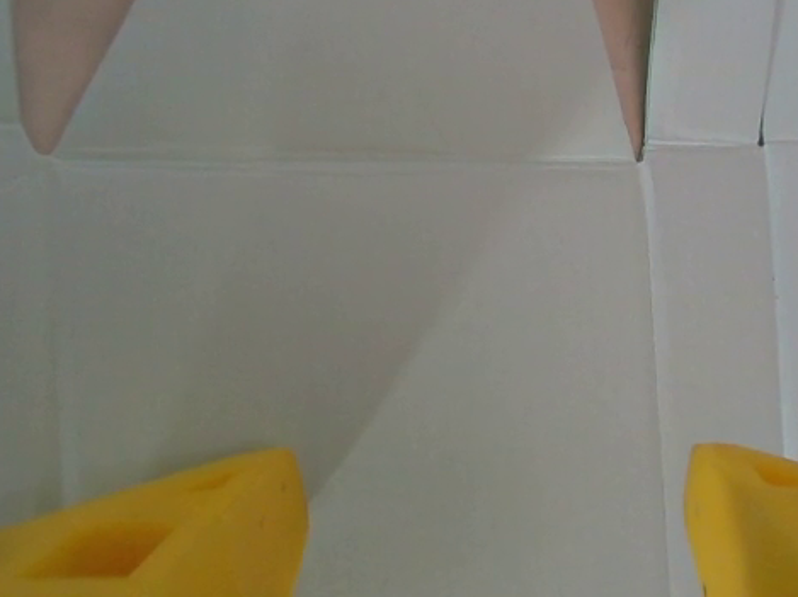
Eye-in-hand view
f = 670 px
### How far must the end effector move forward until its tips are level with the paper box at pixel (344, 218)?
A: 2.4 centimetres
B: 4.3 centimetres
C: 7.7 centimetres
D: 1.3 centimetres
A

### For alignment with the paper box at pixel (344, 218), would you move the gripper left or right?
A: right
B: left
B

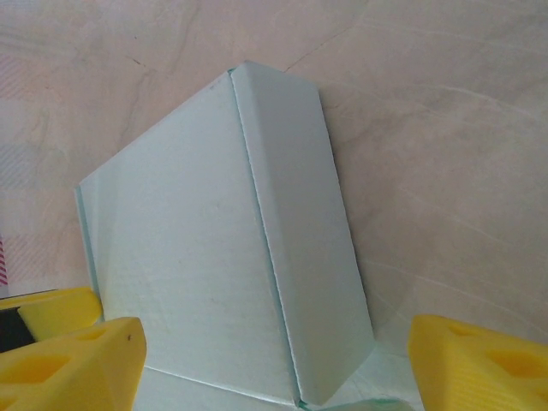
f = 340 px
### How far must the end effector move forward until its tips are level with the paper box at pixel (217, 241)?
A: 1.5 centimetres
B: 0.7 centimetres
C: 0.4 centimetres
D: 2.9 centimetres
D

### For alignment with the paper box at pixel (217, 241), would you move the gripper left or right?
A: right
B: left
B

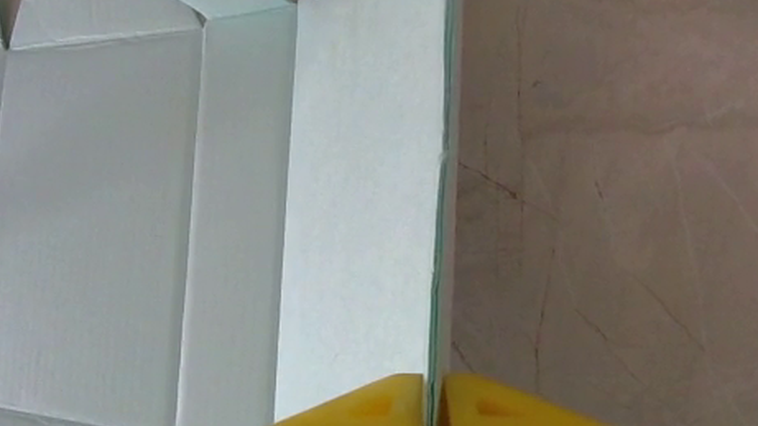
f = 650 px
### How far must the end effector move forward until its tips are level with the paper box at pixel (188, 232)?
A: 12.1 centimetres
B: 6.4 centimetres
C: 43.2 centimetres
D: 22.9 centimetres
A

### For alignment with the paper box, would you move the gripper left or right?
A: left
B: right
A

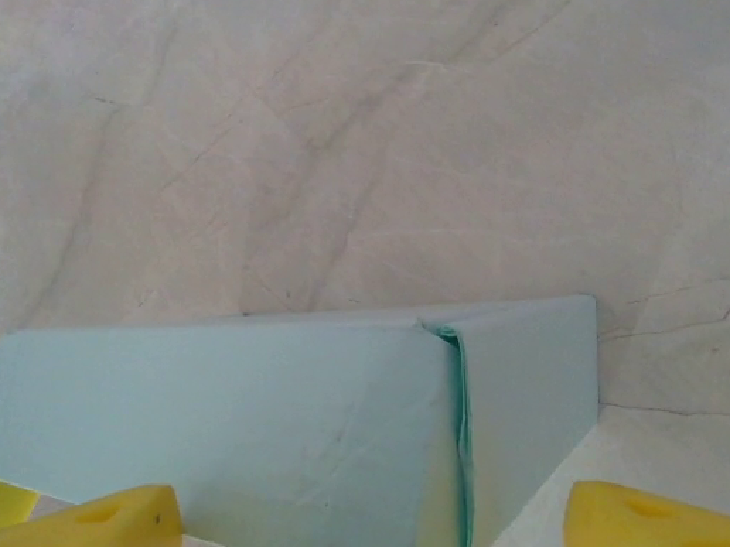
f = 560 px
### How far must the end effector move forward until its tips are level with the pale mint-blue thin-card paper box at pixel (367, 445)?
0.7 centimetres.

